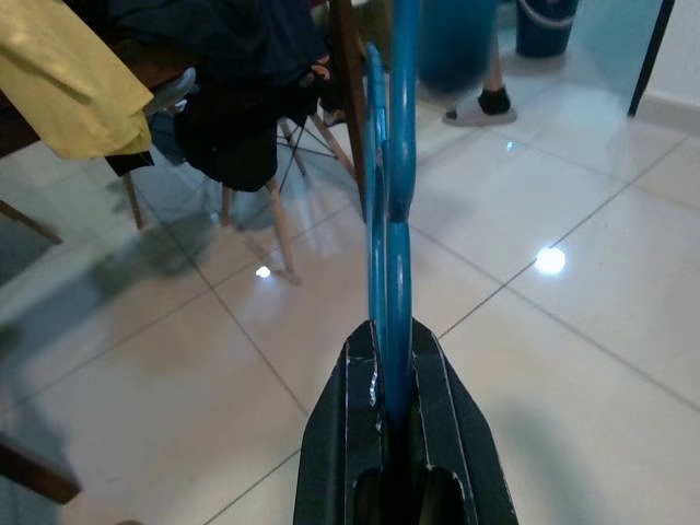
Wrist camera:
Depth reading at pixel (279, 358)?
~37 inches

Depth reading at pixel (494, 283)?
~40 inches

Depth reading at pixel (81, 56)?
~20 inches

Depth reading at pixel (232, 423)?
~34 inches

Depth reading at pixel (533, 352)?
~34 inches

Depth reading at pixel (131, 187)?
~51 inches

